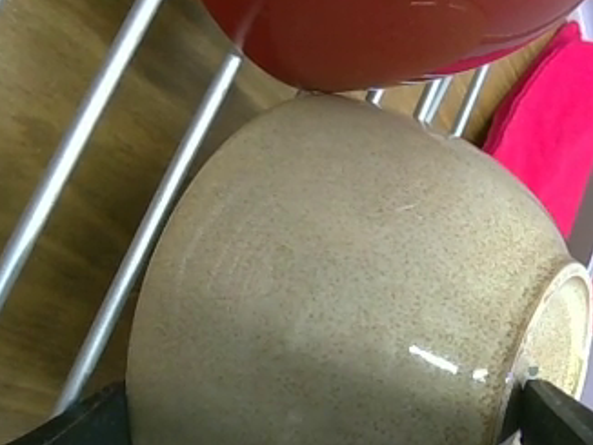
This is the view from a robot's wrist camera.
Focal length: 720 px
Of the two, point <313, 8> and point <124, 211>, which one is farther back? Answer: point <124, 211>
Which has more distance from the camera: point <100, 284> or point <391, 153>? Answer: point <100, 284>
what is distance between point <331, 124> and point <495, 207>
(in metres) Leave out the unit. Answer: 0.038
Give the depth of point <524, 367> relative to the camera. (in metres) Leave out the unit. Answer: 0.134
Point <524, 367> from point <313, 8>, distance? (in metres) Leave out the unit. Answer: 0.078
